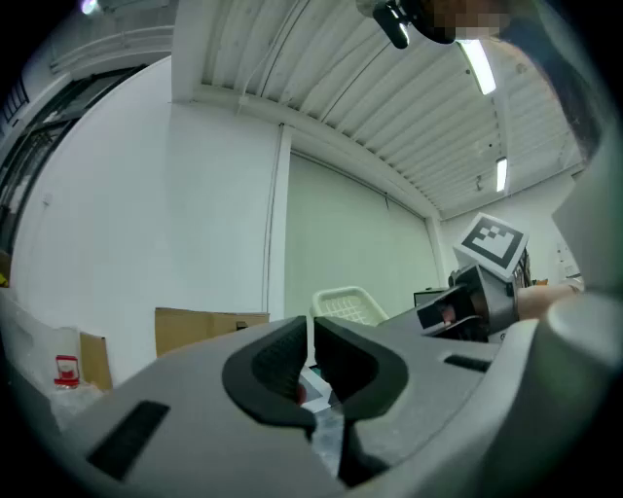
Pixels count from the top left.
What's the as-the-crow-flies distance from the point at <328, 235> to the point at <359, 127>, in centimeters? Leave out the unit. 158
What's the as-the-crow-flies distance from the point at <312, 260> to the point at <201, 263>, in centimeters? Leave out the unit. 86
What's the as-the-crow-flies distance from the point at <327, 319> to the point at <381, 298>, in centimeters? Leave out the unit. 183
